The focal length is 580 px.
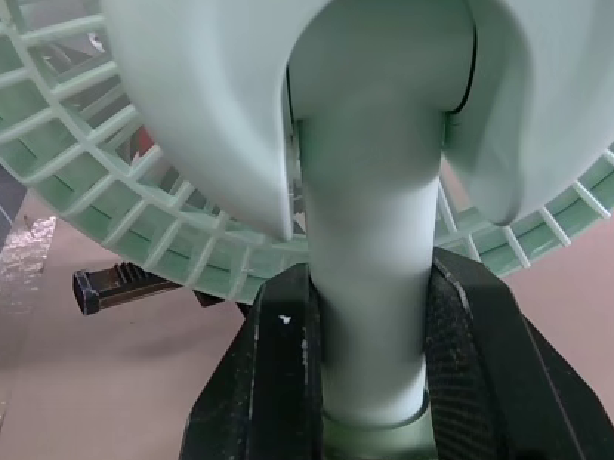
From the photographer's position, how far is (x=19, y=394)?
23.5 centimetres

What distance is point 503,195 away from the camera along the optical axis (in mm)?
61

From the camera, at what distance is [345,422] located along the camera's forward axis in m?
0.097

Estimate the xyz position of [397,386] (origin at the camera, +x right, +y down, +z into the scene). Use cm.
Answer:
(1.4, 2.5, 9.2)

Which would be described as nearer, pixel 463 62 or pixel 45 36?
pixel 463 62

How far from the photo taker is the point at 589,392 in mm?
64

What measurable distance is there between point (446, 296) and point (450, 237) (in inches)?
1.29

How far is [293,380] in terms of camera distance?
0.213ft

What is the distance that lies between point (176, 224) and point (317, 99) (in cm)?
4.1

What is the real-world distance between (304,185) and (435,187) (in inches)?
0.67

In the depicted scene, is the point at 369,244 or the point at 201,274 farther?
the point at 201,274

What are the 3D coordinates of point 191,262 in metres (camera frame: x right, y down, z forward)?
(-0.019, 0.006, 0.100)

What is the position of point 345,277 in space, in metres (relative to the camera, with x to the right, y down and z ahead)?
(0.005, 0.006, 0.080)

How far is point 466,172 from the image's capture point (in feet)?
0.222

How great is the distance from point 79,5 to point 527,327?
0.270 ft

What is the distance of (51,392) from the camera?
235 millimetres

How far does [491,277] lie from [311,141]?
30 millimetres

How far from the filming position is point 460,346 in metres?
0.069

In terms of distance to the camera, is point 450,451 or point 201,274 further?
point 201,274

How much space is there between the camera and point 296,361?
0.067 meters

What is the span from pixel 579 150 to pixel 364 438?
0.060 m
